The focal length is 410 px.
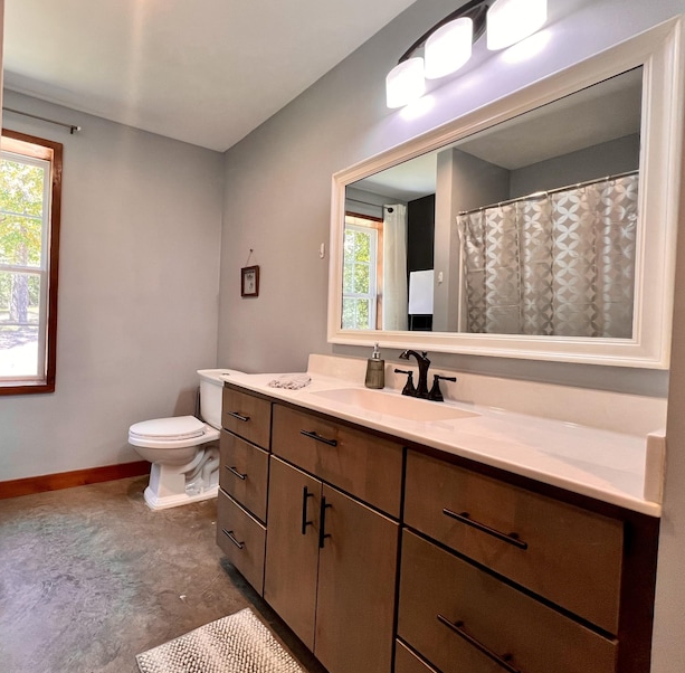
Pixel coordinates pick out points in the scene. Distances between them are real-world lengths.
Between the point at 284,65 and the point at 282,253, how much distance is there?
1.02 meters

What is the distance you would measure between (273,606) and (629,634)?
1.24 m

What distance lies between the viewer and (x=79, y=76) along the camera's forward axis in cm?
234

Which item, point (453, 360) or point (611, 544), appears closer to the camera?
point (611, 544)

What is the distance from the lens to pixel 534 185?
4.26 ft

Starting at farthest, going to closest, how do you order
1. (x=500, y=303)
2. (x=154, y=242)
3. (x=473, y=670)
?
(x=154, y=242), (x=500, y=303), (x=473, y=670)

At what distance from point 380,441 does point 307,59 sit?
2.05 m

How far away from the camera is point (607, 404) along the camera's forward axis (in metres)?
1.10

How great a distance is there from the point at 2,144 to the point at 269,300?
1871 mm

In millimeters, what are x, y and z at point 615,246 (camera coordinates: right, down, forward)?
(750, -248, 1115)

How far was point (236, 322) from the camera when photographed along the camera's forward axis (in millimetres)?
3087

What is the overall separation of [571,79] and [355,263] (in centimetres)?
109

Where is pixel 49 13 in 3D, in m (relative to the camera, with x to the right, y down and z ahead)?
(-1.35, -1.49, 1.88)

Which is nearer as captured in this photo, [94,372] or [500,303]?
[500,303]

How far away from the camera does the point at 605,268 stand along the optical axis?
1.13 metres

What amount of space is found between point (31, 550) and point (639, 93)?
3.00m

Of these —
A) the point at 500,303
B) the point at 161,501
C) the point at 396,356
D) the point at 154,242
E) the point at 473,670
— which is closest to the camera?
the point at 473,670

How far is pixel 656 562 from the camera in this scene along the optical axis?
2.00 ft

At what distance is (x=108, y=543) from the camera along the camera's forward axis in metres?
2.08

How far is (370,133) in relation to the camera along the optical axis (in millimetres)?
1940

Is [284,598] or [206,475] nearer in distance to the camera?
[284,598]

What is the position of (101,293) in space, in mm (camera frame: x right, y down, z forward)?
(-1670, -298, 2832)

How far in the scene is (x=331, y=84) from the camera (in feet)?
7.23
